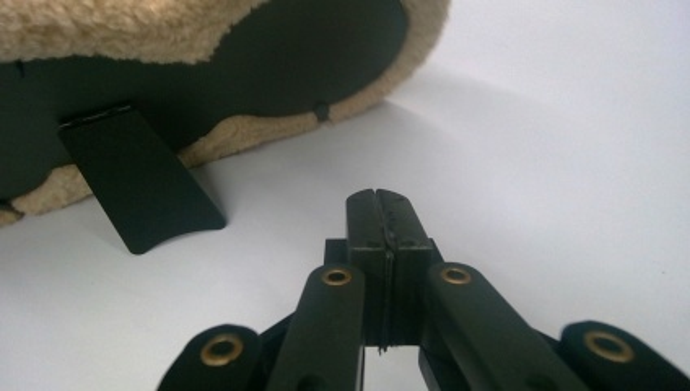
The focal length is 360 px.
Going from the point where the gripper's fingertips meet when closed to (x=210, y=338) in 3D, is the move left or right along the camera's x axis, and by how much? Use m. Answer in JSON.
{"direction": "left", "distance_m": 0.031}

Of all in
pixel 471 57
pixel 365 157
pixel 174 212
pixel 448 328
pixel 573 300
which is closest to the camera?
pixel 448 328

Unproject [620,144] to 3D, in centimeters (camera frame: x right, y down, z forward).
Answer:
(15.2, -2.8, 19.2)

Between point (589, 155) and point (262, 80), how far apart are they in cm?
17.7

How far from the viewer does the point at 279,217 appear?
0.188 metres

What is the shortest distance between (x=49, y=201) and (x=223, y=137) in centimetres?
10.1

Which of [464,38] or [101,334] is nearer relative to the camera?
[101,334]

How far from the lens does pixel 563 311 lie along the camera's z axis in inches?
6.06

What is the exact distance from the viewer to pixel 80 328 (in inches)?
6.62

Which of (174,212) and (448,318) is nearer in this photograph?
(448,318)

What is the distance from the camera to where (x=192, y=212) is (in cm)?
18.1

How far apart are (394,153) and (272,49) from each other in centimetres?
8.6

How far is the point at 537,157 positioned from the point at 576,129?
0.032 m

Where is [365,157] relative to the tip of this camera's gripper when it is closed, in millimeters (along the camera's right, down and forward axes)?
(3, -28, 90)

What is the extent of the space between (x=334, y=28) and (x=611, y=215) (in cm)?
16.1

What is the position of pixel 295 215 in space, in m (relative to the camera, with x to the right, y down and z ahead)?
(-0.026, 0.011, 0.188)

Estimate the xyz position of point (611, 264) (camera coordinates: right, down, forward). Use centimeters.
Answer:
(12.3, 3.2, 16.2)

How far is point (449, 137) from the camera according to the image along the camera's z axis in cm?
20.3

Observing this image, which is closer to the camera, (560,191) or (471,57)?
(560,191)

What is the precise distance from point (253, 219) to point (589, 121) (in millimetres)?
198

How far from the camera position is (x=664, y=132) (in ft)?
0.636

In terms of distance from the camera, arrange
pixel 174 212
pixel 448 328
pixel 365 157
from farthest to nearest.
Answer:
1. pixel 365 157
2. pixel 174 212
3. pixel 448 328

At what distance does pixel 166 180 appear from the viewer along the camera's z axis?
0.172m

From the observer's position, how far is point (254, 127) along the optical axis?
194 millimetres

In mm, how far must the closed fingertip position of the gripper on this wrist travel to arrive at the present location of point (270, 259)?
83

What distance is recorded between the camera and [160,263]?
0.181 metres

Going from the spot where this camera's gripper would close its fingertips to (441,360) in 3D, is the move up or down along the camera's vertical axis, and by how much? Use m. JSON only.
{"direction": "down", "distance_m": 0.026}
